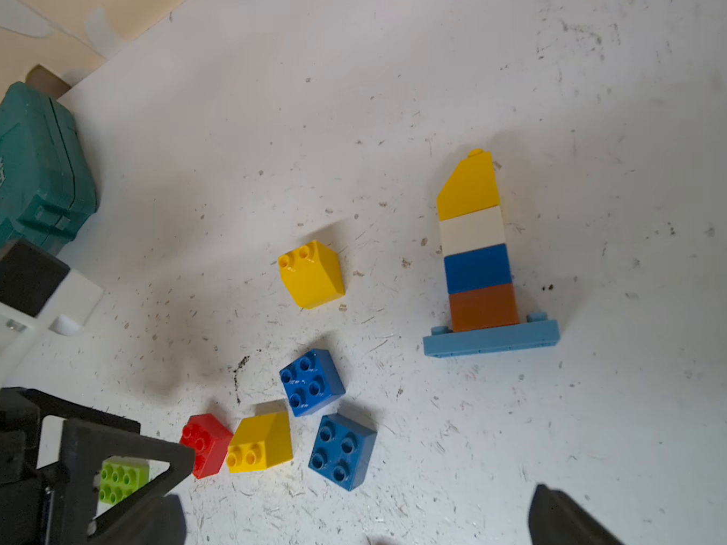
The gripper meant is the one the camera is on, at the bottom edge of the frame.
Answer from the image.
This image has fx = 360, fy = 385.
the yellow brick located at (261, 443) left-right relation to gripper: Left
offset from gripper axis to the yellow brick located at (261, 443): Left by 5.9 cm and down by 8.8 cm
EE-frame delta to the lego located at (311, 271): Left by 2.7 cm, up by 0.4 cm and forward by 16.2 cm
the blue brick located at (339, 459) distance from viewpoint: 21.9 cm
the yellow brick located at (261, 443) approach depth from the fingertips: 11.1 cm
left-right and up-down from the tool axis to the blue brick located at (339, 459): Left by 0.7 cm and down by 8.4 cm
